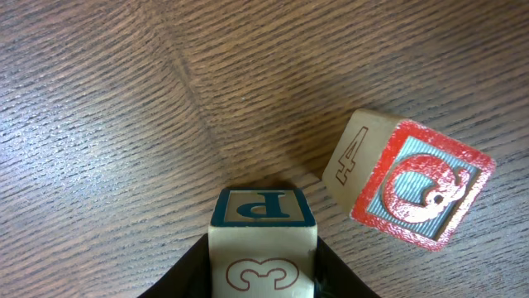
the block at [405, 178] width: 2.9 centimetres
